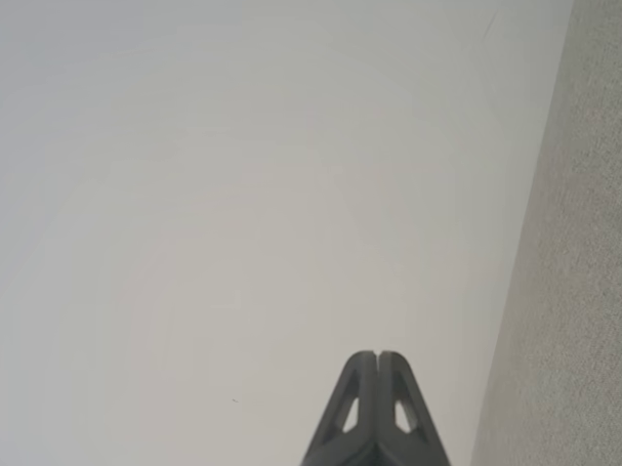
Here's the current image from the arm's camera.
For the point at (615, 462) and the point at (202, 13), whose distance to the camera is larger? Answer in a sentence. Of the point at (615, 462) and the point at (202, 13), the one farther from the camera is the point at (202, 13).
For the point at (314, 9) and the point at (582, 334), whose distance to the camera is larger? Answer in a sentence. Of the point at (314, 9) and the point at (582, 334), the one farther from the camera is the point at (314, 9).
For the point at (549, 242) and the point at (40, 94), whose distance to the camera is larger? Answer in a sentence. Of the point at (549, 242) and the point at (40, 94), the one farther from the camera is the point at (40, 94).
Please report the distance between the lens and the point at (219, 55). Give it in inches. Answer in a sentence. From where the picture was taken, the point at (219, 55) is about 19.8 inches away.
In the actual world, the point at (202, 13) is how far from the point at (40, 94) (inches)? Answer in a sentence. The point at (40, 94) lies at a distance from the point at (202, 13) of about 6.6 inches.
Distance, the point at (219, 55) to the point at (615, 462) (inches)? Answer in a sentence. The point at (615, 462) lies at a distance from the point at (219, 55) of about 18.0 inches.
